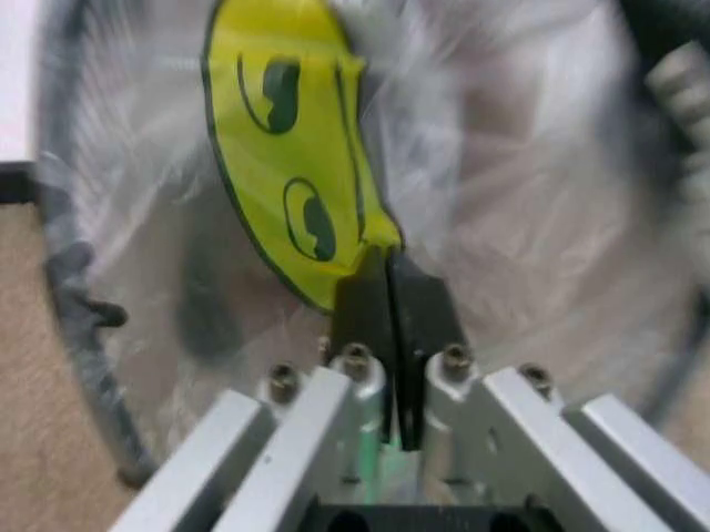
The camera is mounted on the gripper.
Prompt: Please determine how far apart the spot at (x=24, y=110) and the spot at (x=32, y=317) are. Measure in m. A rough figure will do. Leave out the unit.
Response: 0.17

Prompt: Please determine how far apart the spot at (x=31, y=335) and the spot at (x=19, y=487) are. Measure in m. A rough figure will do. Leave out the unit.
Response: 0.12

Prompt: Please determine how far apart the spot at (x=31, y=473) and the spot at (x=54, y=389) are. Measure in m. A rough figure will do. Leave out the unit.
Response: 0.06

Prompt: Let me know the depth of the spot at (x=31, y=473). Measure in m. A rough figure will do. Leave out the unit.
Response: 0.34

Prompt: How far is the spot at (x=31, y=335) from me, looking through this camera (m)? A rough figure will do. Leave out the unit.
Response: 0.39

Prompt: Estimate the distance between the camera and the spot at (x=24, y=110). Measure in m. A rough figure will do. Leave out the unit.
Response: 0.38

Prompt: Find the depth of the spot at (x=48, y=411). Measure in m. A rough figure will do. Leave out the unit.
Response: 0.36

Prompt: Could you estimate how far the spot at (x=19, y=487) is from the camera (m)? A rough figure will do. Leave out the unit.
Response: 0.34

